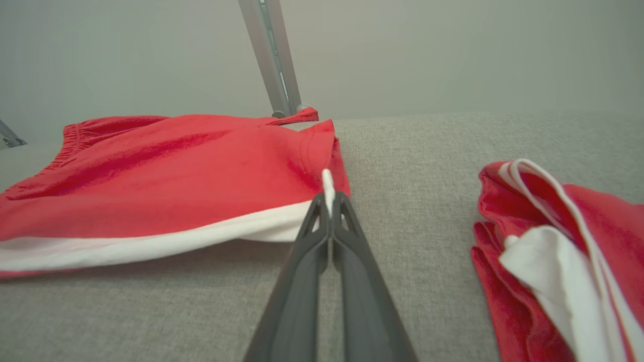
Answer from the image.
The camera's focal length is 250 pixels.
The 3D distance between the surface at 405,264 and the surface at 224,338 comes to 0.096 metres.
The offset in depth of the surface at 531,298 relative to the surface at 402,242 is -0.043 metres.
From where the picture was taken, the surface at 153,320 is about 0.130 metres away.
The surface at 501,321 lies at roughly 0.102 metres from the camera.
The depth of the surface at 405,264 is 0.129 metres.
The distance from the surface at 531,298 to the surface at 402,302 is 0.051 metres.
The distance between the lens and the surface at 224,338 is 0.116 metres.
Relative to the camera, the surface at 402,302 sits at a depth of 0.115 metres.
